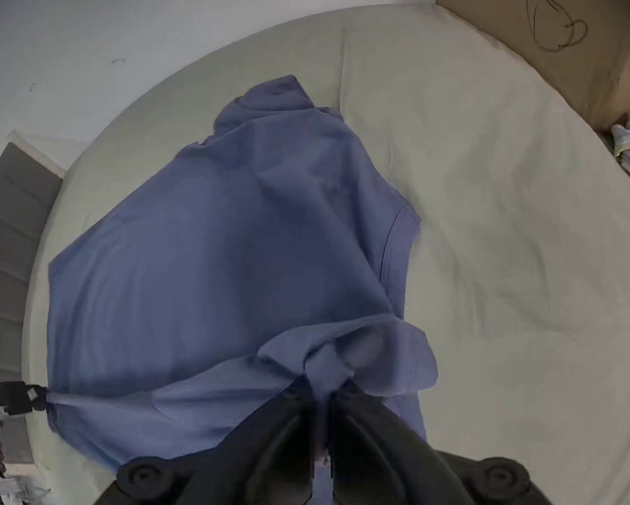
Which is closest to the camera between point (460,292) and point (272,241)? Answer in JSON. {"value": "point (460,292)"}
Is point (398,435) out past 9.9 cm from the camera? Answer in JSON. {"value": false}
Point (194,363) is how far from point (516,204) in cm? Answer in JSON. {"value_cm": 29.9}
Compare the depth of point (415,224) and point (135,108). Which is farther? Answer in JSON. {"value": "point (135,108)"}
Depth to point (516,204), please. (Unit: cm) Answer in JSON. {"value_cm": 15.7}
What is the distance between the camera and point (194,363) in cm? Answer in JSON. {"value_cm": 17.3}
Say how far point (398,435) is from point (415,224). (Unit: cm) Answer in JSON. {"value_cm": 14.4}
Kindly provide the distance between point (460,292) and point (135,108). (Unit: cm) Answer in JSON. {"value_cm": 88.2}
